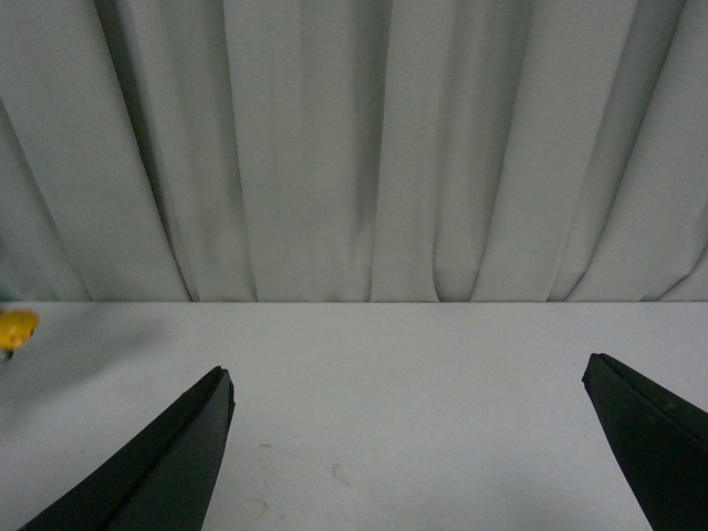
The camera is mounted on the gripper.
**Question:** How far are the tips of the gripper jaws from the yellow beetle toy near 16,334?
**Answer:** Something like 37.0 centimeters.

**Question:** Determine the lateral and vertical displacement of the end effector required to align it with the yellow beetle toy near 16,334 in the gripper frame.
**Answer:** It's 27.7 centimeters left and 14.7 centimeters down.

